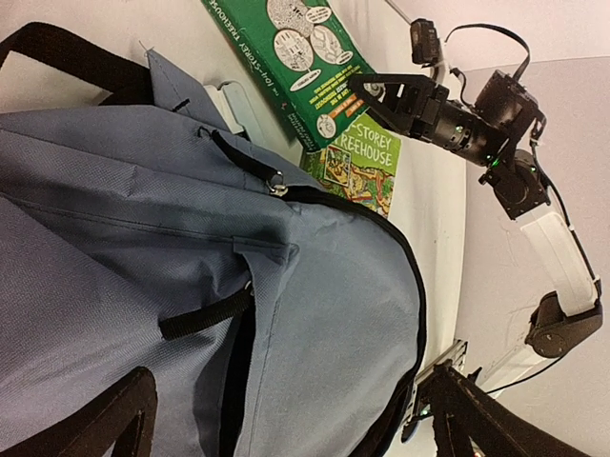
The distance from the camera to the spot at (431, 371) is 641 mm.
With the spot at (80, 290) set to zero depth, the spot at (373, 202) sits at 267 mm.
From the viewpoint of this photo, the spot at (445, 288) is 661 mm away.
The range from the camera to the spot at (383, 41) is 456 mm.
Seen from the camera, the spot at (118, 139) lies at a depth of 149 mm.
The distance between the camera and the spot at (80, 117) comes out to 136 mm.
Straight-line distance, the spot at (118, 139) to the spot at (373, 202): 298 mm.
